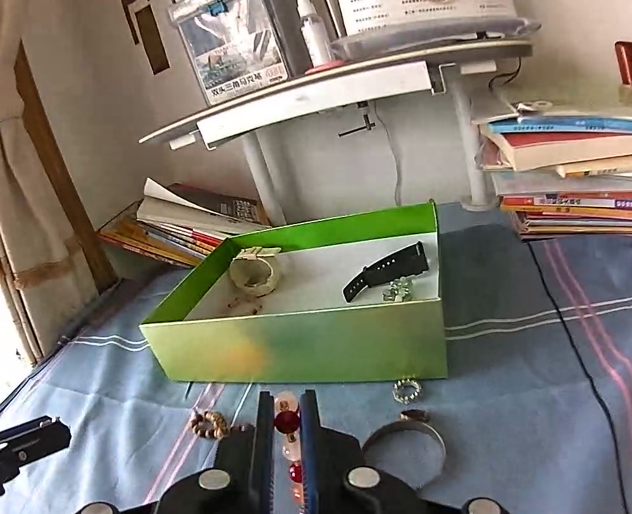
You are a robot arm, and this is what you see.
Which is at a greater distance from the camera, the curtain @ (x=4, y=146) or pixel (x=543, y=355)?
curtain @ (x=4, y=146)

Where along the depth axis is pixel (x=30, y=491), counting from the camera? Answer in inches. Number only.
9.8

What's the range from the camera to pixel (x=331, y=78)? Answer in inches. Number only.
13.6

how far is pixel (x=513, y=198) from the curtain @ (x=4, y=146) in real life
Answer in inches. Number only.
27.8

depth from camera for pixel (x=513, y=198)
Answer in inches. Number only.
17.5

Taking pixel (x=334, y=28) as the reference, how far behind it is pixel (x=145, y=156) in depth? Answer in inches. Number only.
9.8

How far from pixel (x=331, y=78) is pixel (x=543, y=355)? Answer in inches. Number only.
12.1

